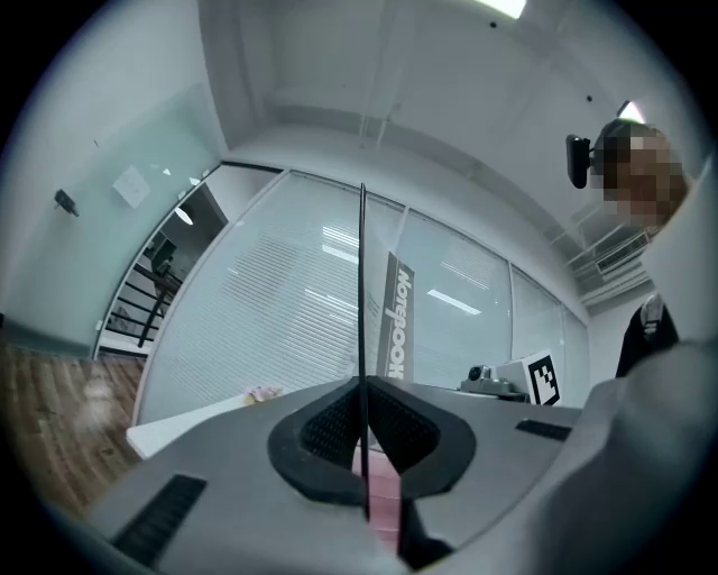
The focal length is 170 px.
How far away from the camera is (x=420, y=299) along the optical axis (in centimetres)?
96.7

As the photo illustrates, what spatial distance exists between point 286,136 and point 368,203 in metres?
1.425

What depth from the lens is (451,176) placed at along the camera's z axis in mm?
1552

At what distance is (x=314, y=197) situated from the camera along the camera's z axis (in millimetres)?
1154

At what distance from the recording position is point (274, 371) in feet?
2.298

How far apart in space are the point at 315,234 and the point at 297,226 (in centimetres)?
13.9

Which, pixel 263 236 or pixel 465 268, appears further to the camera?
pixel 465 268

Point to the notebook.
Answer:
(361,294)

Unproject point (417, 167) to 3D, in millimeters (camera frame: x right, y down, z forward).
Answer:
(587, -1238, 1488)

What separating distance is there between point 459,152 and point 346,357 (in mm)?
2249

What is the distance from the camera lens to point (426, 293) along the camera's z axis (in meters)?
0.988

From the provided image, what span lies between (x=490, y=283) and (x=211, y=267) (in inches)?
74.86

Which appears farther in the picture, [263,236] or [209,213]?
[209,213]

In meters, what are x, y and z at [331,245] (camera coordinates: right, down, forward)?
(-0.181, -0.260, 1.014)

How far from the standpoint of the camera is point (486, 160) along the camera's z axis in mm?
1219

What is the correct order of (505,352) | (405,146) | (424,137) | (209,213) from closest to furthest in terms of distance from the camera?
(505,352)
(424,137)
(405,146)
(209,213)

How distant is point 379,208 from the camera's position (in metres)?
1.202

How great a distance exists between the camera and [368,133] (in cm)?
150.3
